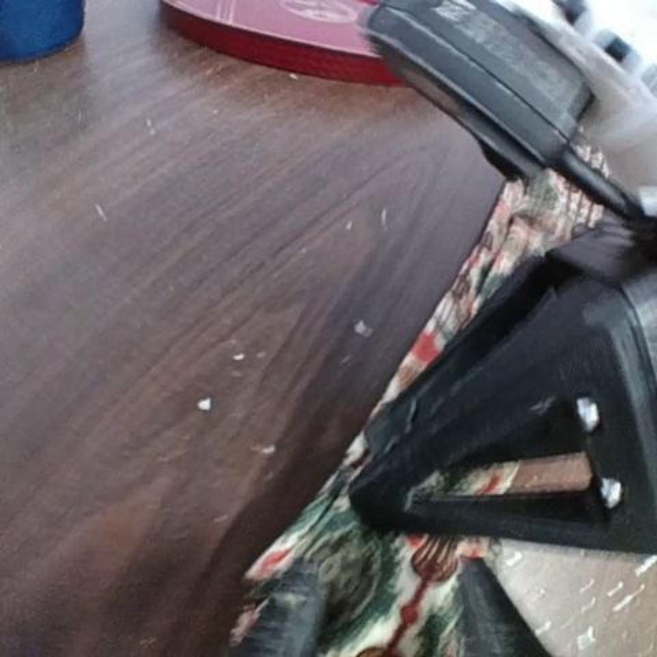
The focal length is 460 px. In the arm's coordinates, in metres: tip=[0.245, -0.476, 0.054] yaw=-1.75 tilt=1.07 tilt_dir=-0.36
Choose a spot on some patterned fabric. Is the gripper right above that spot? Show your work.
Patterned fabric: pixel (392, 585)
Spot straight below the gripper: (352, 587)
Error right in the picture ≈ 0.012 m
Error up in the picture ≈ 0.001 m
Picture right, in the arm's axes = (cos(yaw), sin(yaw)) = (cos(-1.75), sin(-1.75)) = (-0.178, -0.984)
Picture up, in the arm's axes = (-sin(yaw), cos(yaw)) = (0.984, -0.178)
Move = error right · picture right + error up · picture up = 0.012 · (-0.178, -0.984) + 0.001 · (0.984, -0.178) = (-0.001, -0.012) m
New position = tip + move = (0.245, -0.476) + (-0.001, -0.012) = (0.244, -0.488) m
Length of the move = √((-0.001)² + (-0.012)²) = 0.012 m
Lined up (within 0.02 m)? 0.012 < 0.02, so yes
